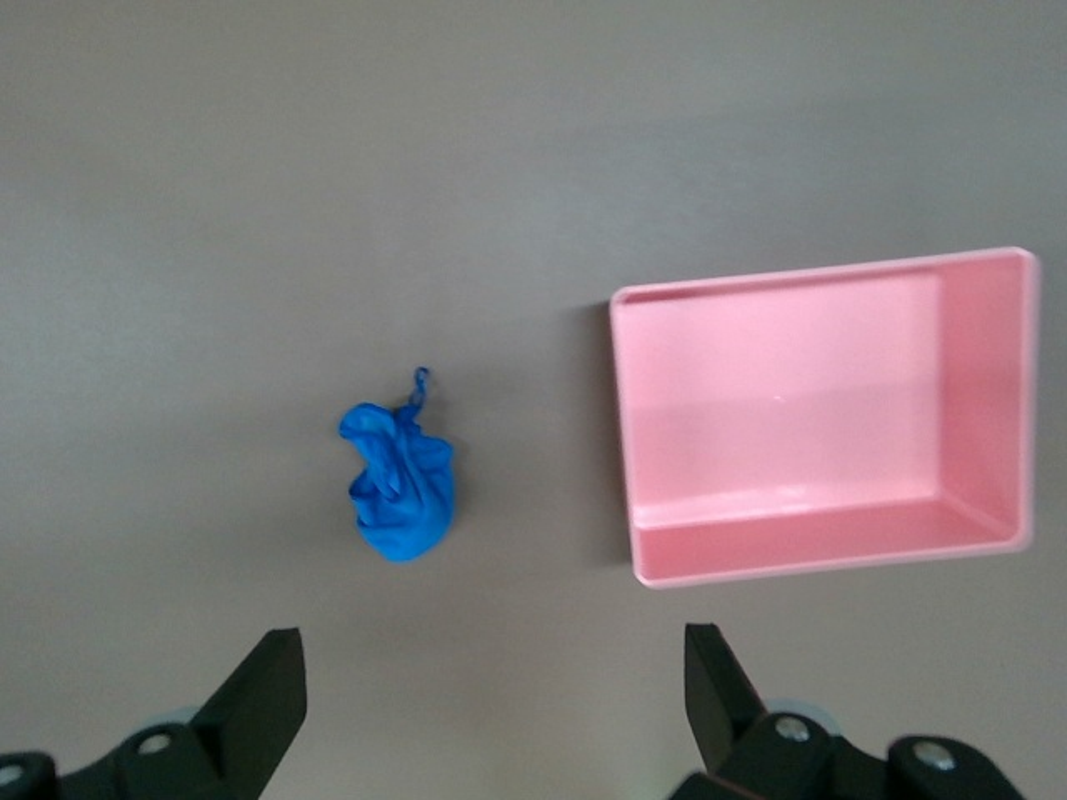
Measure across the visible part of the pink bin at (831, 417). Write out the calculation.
True size ~ 26.4 cm
Opposite edges: (820, 269), (851, 566)
Size in pixels = sqrt((851 - 820)**2 + (566 - 269)**2) = 299 px
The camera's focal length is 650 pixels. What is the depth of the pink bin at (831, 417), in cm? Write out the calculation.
Distance from the camera = focal length * true size / size in pixels = 650 * 26.4 / 299 = 57.4 cm
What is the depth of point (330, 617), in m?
0.644
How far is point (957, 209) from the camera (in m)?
0.574
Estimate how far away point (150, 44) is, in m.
0.547
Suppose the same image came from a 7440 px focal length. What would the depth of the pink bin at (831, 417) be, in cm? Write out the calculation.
Distance from the camera = focal length * true size / size in pixels = 7440 * 26.4 / 299 = 656.9 cm
